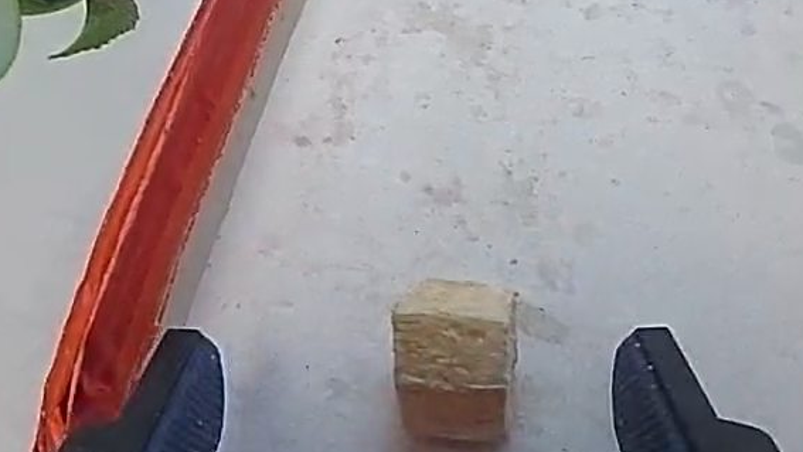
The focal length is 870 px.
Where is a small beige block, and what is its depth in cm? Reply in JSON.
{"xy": [455, 328], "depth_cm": 12.7}
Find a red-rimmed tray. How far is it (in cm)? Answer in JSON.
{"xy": [147, 277], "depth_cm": 13.6}
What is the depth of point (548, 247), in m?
0.163
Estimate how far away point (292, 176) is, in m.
0.168
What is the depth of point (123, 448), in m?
0.089
